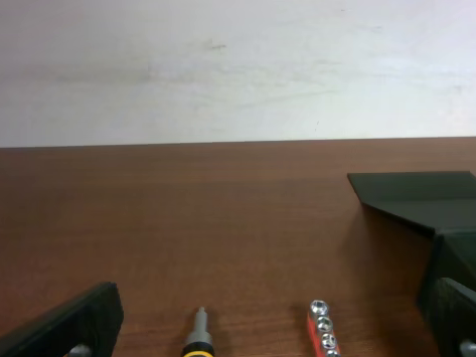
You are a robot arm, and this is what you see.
For the TCP to aim directly at the screwdriver, the required in-plane correction is 55 mm to the left and 144 mm down.
Along where the gripper points, the separation between its tips and the screwdriver is 91 mm.
